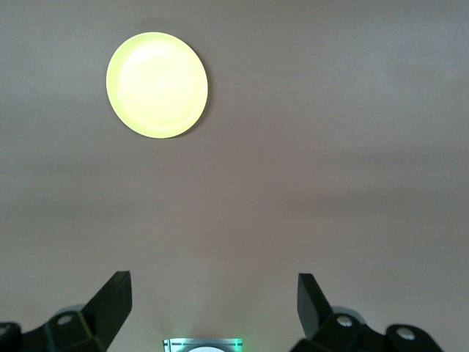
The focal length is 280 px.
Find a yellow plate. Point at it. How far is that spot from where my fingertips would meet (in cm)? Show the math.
Where the fingertips would meet: at (217, 280), depth ≈ 16.4 cm
Yellow plate: at (157, 86), depth ≈ 52.7 cm
Ahead = object depth - fingertip depth = 52.7 - 16.4 = 36.3 cm
Right of the fingertips ≈ -13.7 cm
Down from the fingertips ≈ -22.9 cm
Distance = sqrt(ahead^2 + right^2 + down^2) = sqrt(36.3^2 + (-13.7)^2 + (-22.9)^2) = 45.1 cm
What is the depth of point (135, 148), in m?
0.56
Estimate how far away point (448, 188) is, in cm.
58.4
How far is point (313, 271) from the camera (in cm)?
64.1
